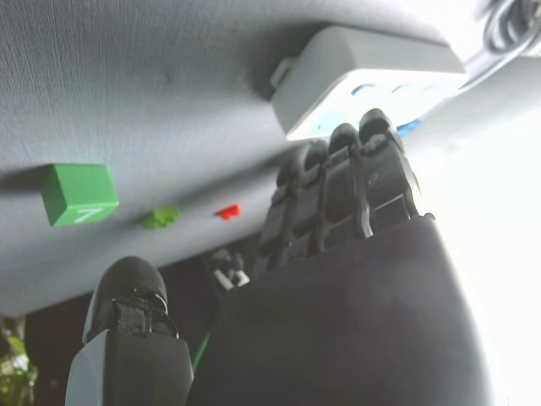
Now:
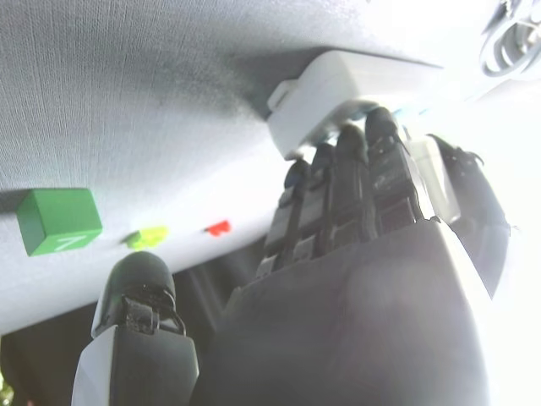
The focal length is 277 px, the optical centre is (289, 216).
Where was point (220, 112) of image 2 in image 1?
[224, 89]
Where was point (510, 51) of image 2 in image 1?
[515, 26]
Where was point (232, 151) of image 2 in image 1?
[238, 131]
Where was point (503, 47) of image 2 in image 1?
[509, 22]
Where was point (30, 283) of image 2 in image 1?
[52, 261]
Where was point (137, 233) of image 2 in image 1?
[151, 213]
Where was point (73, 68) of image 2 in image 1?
[88, 45]
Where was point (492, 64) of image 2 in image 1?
[497, 40]
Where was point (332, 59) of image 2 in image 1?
[332, 35]
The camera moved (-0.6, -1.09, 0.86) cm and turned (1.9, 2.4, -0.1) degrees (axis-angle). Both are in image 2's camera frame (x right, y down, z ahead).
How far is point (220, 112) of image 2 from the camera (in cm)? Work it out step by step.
In image 1: (224, 89)
Lens distortion: small
Without the rotation = (224, 89) rotated by (-1.9, -2.4, 0.1) degrees = (213, 99)
Shift in y = 99 - 112 = -13 px
Pixels from centre = 99 - 216 = -117 px
Depth = (focal length * move down - pixels from centre * move ahead) / shift = (277 * (-1.09) - (-117) * 0.86) / (-13) = (-301.93 - (-100.62)) / (-13) = -201.31 / (-13) = 15.5 cm
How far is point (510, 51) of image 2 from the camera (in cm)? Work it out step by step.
In image 1: (515, 26)
Lens distortion: too large to triangulate
Estimated depth ≈ 22.8 cm
